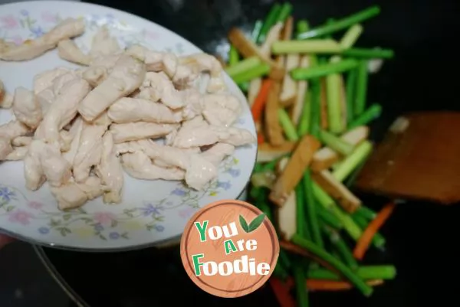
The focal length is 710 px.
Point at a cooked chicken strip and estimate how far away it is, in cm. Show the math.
Pixel: (182, 161)
Endpoints: (137, 142), (214, 177)
Apparent size = √((214 - 137)² + (177 - 142)²) = 85 px
Actual size ≈ 4.5 cm
Depth = focal length × actual size / apparent size = 710 × 4.5 / 85 = 37.6 cm
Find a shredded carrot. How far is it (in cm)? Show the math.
Pixel: (330, 284)
Endpoints: (285, 284), (382, 283)
Apparent size = √((382 - 285)² + (284 - 283)²) = 97 px
Actual size ≈ 6.5 cm
Depth = focal length × actual size / apparent size = 710 × 6.5 / 97 = 47.6 cm
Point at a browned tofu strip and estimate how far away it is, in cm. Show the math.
Pixel: (294, 169)
Endpoints: (274, 202), (313, 137)
Apparent size = √((313 - 274)² + (202 - 137)²) = 76 px
Actual size ≈ 5.2 cm
Depth = focal length × actual size / apparent size = 710 × 5.2 / 76 = 48.6 cm
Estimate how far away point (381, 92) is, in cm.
57.2
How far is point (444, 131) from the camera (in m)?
0.495
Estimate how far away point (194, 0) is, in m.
0.556
